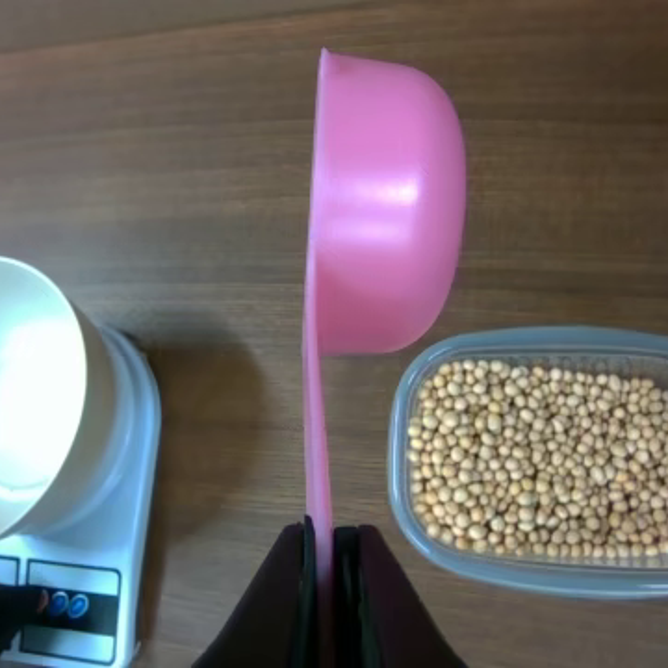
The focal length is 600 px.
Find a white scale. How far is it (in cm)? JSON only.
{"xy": [82, 559], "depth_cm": 36.8}
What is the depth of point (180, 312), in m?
0.427
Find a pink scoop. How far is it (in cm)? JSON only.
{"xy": [390, 173], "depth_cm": 11.6}
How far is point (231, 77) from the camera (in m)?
0.477
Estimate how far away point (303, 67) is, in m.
0.463
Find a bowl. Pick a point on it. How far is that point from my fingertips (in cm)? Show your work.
Where the fingertips would meet: pixel (331, 553), depth ≈ 9.5 cm
Bowl: pixel (626, 353), depth ≈ 28.8 cm
Forward = object depth - fingertip depth = 28.8 - 9.5 = 19.3 cm
Right of the fingertips ≈ 14.1 cm
Down from the fingertips ≈ -2.5 cm
Distance = √(forward² + right² + down²) = √(19.3² + 14.1² + (-2.5)²) = 24.0 cm
